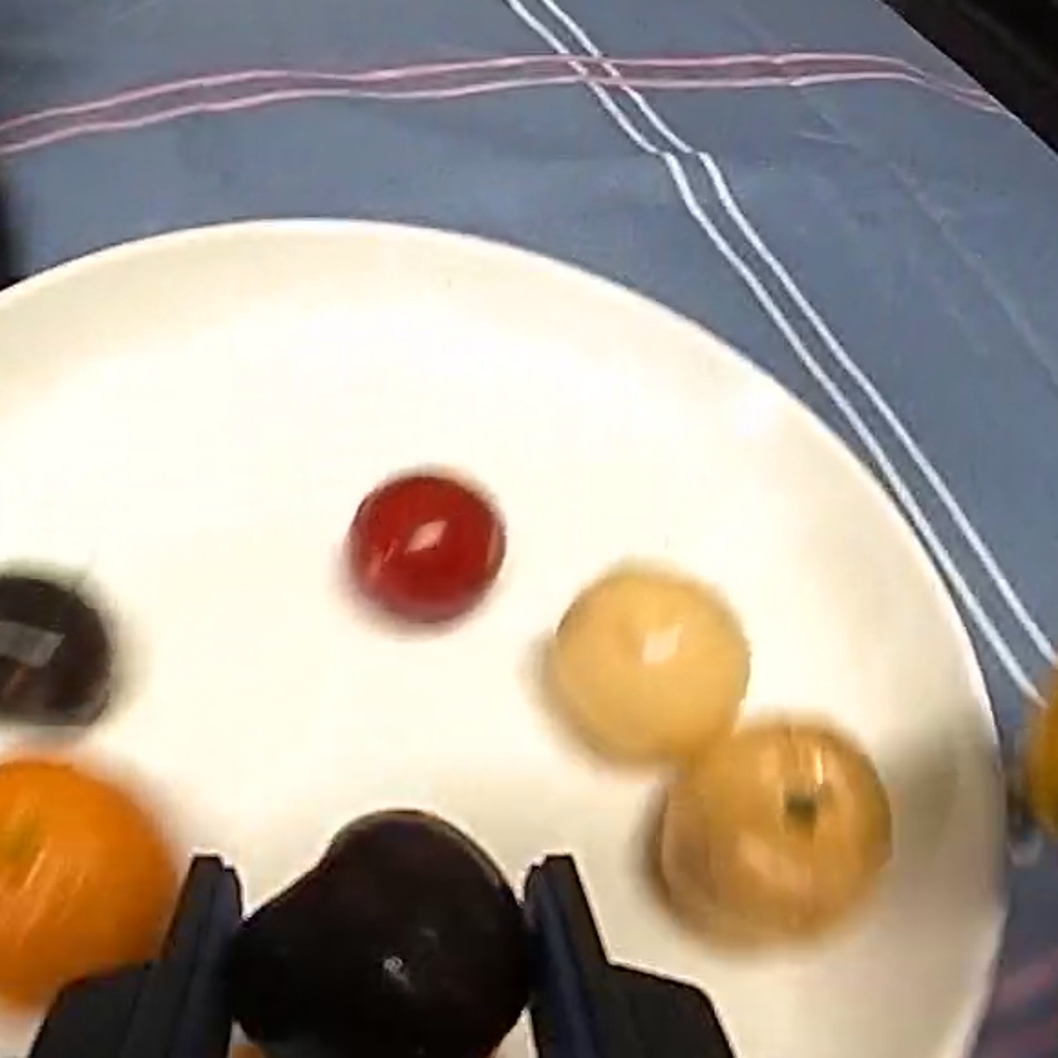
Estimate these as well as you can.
The horizontal direction the white plate at pixel (198, 355) must move in the image to reach the dark purple plum is right.
In this photo, the way the dark purple plum must go, left or right, to reach the dark faceted fruit at pixel (28, 647) is left.
With the orange tangerine as the reference, the dark purple plum lies to the right in the picture.
Which way the white plate at pixel (198, 355) moves to reach the glossy red fruit at pixel (426, 547), left or right in the image: right.
the depth move for the dark faceted fruit at pixel (28, 647) to reach the dark purple plum, relative to the camera, is closer
Relative to the glossy red fruit at pixel (426, 547), the dark purple plum in camera depth is closer.
Vertical direction of the glossy red fruit at pixel (426, 547) from the dark purple plum in the frame: up
